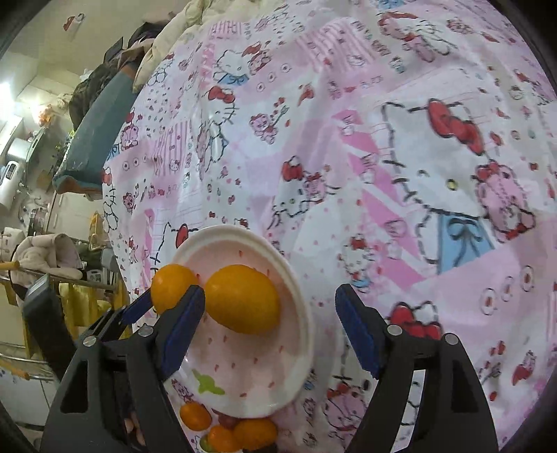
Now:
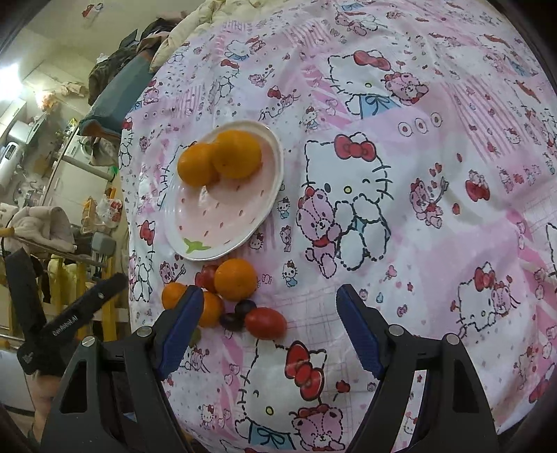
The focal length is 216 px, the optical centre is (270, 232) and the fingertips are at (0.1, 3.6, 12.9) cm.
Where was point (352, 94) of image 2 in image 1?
[428, 208]
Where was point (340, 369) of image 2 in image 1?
out of view
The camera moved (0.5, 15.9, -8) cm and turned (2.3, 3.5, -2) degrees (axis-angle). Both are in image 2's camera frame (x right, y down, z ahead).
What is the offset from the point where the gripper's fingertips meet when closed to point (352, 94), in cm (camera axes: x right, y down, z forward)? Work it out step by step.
Same point in image 1: (428, 208)
Lens distortion: too large to triangulate
Depth ≈ 20.7 cm
Right of the camera ≈ 9.9 cm
Down from the camera ≈ -16.6 cm
Offset = (right, down, depth) − fingertips = (9.9, -16.6, 20.7) − (0.1, 3.6, 12.9) = (9.8, -20.2, 7.8) cm
Between the fingers? no
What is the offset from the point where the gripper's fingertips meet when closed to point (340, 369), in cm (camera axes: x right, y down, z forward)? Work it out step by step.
Same point in image 1: out of view, so can't triangulate
Depth ≈ 13.4 cm
Right of the camera ≈ 5.4 cm
Down from the camera ≈ 10.5 cm
Offset = (right, down, depth) − fingertips = (5.4, 10.5, 13.4) − (0.1, 3.6, 12.9) = (5.3, 6.9, 0.5) cm
Between the fingers? no
